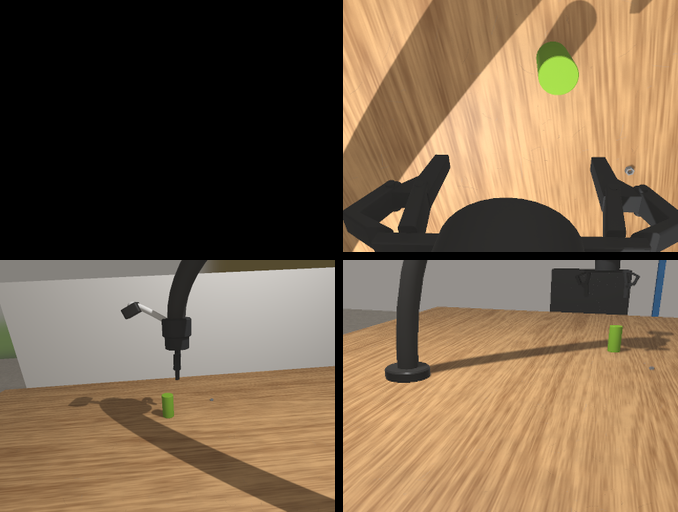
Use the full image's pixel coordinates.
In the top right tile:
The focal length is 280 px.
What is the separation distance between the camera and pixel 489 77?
11.62 inches

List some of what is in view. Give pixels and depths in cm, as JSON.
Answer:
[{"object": "cylinder", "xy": [556, 69], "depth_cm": 21.9}, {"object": "nut", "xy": [629, 172], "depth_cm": 33.6}]

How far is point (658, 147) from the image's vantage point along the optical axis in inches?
12.62

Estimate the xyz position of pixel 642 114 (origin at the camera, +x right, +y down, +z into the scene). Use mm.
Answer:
(150, -13, 303)

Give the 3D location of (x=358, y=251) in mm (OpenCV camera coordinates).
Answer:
(-220, 182, 427)

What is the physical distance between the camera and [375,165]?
35.6cm

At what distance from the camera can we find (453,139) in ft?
1.09

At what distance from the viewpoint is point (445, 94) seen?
0.31 m

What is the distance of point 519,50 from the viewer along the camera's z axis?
0.28m

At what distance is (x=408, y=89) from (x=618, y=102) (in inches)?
9.10

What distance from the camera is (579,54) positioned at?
0.28m

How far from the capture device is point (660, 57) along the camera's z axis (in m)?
0.27

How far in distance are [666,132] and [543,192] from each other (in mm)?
167
